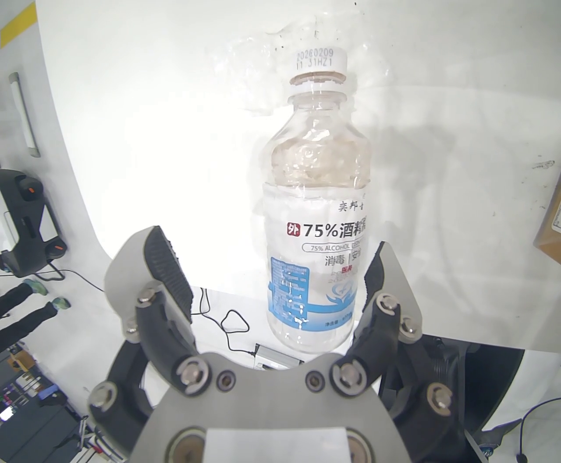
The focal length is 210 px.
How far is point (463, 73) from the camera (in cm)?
10.7
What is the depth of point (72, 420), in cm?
307.2
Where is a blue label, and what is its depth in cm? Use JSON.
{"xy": [289, 286], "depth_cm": 11.7}
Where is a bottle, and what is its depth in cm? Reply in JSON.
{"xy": [318, 176], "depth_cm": 9.8}
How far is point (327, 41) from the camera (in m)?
0.122
